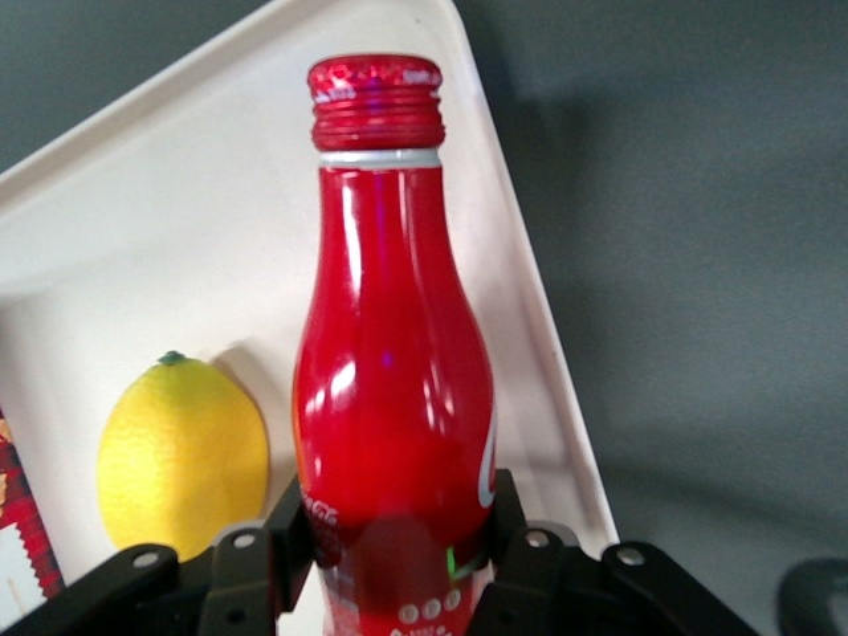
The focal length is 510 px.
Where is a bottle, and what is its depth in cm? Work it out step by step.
Location: (392, 400)
Endpoints: (301, 345), (482, 345)
Apparent span = 482 - 301 = 181 px
Real span ≈ 4.2 cm
Distance = focal length * real span / apparent span = 510 * 4.2 / 181 = 11.8 cm
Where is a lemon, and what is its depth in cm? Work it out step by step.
Location: (183, 444)
Endpoints: (100, 440), (267, 473)
Apparent span = sqrt((267 - 100)^2 + (473 - 440)^2) = 170 px
Real span ≈ 5.6 cm
Distance = focal length * real span / apparent span = 510 * 5.6 / 170 = 16.8 cm
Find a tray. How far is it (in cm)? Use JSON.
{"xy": [160, 225], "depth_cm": 20.4}
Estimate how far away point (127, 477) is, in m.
0.165
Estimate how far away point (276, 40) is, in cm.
17.4
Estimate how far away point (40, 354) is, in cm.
24.2
